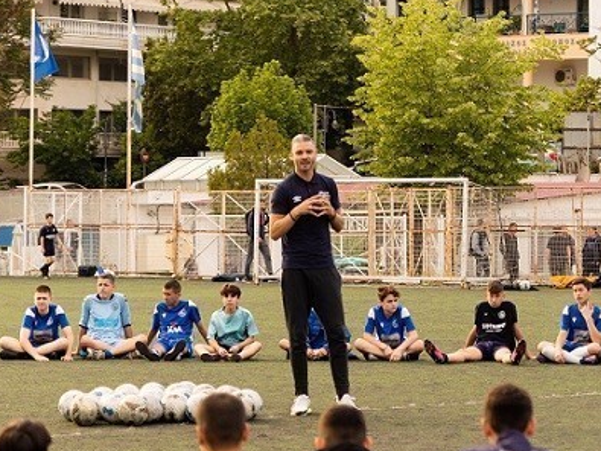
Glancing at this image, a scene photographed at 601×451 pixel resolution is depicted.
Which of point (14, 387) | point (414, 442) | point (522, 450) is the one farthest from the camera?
point (14, 387)

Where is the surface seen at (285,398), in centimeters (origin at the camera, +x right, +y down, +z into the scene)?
(-13, 153, 1995)

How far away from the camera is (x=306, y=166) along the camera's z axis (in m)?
17.1

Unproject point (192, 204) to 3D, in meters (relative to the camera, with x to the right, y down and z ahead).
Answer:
(-2.80, -0.53, 58.37)

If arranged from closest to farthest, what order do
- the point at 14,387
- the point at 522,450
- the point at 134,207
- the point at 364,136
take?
1. the point at 522,450
2. the point at 14,387
3. the point at 134,207
4. the point at 364,136

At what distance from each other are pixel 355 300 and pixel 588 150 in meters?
36.2

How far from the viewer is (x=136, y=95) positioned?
61.4m

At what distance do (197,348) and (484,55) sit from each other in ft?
148

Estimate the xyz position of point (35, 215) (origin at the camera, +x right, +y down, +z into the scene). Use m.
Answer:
(-7.11, -0.27, 60.81)

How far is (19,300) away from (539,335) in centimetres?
1344

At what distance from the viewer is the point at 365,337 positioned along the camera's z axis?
25817 mm

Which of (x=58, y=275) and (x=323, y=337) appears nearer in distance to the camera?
(x=323, y=337)

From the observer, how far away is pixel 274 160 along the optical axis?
5981 cm

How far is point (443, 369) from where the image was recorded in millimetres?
24037

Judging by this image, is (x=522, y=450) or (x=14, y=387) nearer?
(x=522, y=450)

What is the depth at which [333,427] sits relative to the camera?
9.07m

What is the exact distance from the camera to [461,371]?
2378 centimetres

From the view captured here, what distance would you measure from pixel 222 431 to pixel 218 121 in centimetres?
6895

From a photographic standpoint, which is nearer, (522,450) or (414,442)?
(522,450)

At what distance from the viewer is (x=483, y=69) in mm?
69020

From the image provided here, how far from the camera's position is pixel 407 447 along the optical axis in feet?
51.8

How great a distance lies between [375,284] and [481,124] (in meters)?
20.1

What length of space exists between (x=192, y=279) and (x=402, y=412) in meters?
35.2
